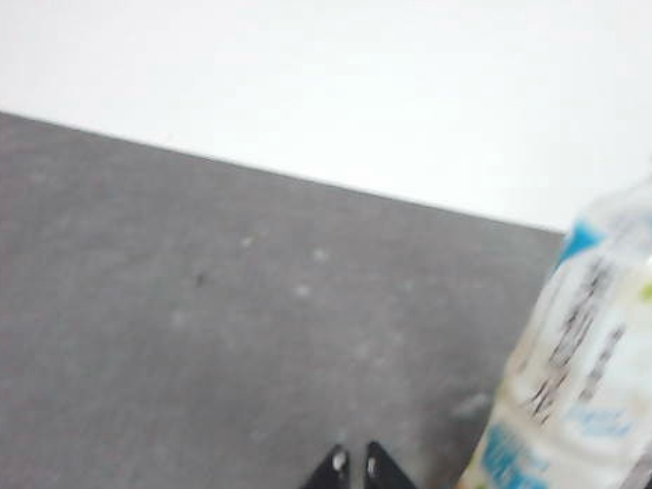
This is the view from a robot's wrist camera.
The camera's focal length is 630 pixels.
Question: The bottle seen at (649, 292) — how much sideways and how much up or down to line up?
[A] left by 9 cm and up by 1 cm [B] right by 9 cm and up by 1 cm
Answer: [B]

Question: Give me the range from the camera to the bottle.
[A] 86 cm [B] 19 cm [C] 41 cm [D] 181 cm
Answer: [B]

